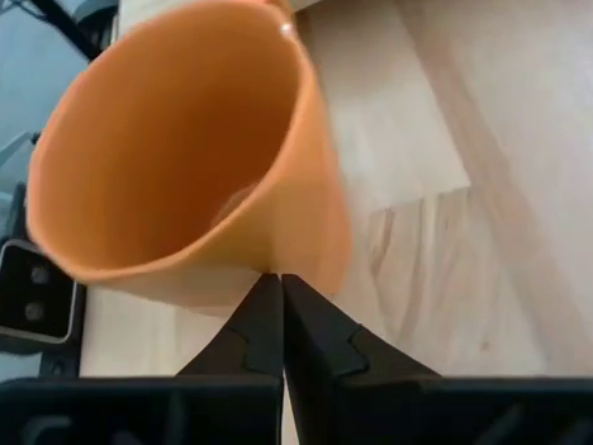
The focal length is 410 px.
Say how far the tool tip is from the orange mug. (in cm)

The distance separating the orange mug from the fingertips is 6.9cm.

